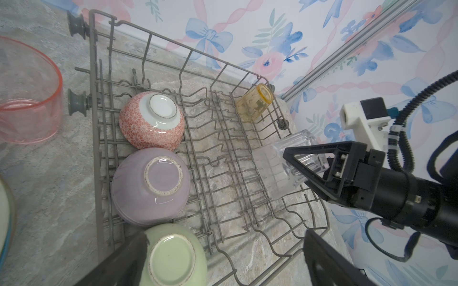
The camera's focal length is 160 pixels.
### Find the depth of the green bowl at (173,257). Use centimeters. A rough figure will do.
18 cm.

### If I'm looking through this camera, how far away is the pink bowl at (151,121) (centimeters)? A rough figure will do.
Approximately 26 cm.

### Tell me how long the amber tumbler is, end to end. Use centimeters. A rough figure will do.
11 cm, roughly.

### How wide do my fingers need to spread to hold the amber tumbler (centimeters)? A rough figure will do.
It's about 7 cm across.

